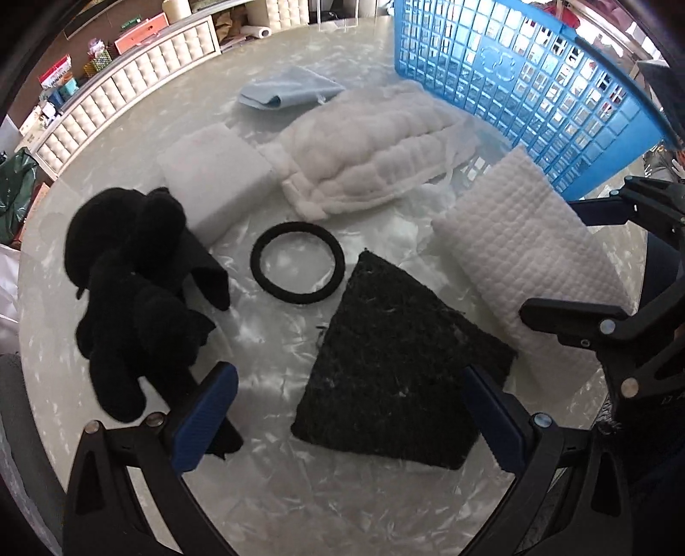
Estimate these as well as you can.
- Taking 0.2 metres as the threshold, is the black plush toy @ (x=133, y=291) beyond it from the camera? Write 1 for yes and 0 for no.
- 0
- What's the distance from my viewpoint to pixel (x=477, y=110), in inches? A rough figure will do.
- 9 inches
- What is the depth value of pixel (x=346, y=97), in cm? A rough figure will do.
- 21 centimetres
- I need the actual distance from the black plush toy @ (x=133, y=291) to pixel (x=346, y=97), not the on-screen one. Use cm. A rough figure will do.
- 25 centimetres
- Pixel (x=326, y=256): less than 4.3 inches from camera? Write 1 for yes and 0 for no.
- 0
